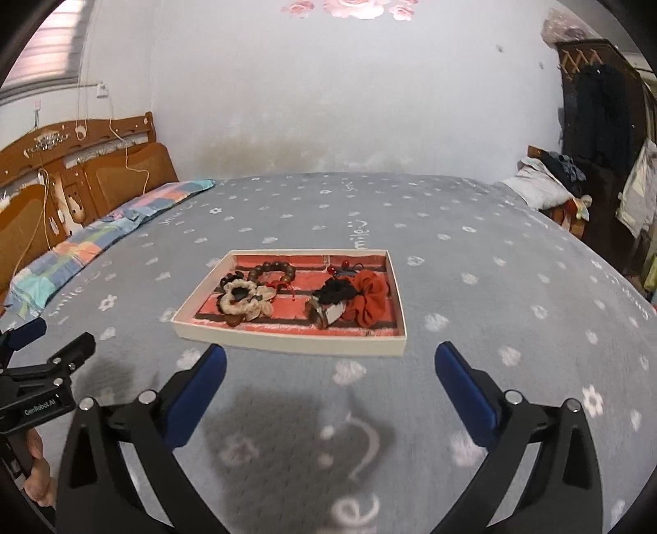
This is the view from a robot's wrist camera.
Between the spot at 222,88 and the spot at 422,380, the one more in the foreground is the spot at 422,380.
Between the spot at 503,261 and the spot at 367,120, the one more in the foreground is the spot at 503,261.
Between the spot at 391,105 and the spot at 411,330, the one more in the foreground is the spot at 411,330.
In camera coordinates, the spot at 292,425 has a depth of 8.7 in.
In the real scene, the spot at 222,88 and the spot at 422,380 are separated by 71.0 in, point to point.
The spot at 292,425 lies at a distance from the spot at 503,261 of about 22.1 in.
The 3D distance between the spot at 391,105 and the spot at 411,330 comes to 56.8 in.
